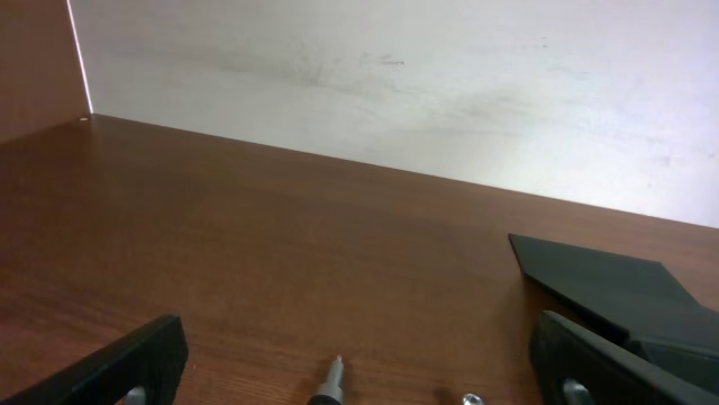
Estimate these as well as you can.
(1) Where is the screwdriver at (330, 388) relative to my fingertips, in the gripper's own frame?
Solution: Left by 1.9 cm; down by 14.6 cm; forward by 9.3 cm.
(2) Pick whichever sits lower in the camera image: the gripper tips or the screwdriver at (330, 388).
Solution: The screwdriver at (330, 388).
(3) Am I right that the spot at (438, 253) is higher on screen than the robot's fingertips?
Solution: Yes.
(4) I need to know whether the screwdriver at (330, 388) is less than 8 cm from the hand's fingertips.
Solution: No.
